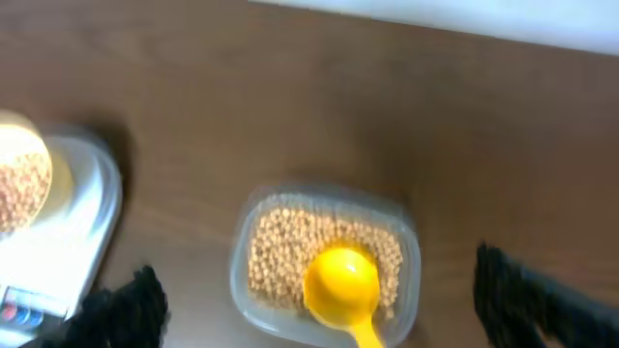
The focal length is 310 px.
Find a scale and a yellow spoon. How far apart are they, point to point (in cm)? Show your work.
Scale: pixel (52, 252), depth ≈ 30.5 cm
Yellow spoon: pixel (340, 279), depth ≈ 27.9 cm
Gap across the image ≈ 28.0 cm
Depth gap = 30.5 - 27.9 = 2.6 cm
Total distance = sqrt(gap across the image^2 + depth gap^2) = sqrt(28.0^2 + 2.6^2) = 28.1 cm
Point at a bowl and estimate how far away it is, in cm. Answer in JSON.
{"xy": [291, 325], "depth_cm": 26.5}
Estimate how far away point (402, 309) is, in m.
0.27
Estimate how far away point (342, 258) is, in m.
0.28
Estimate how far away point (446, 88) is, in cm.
41.3
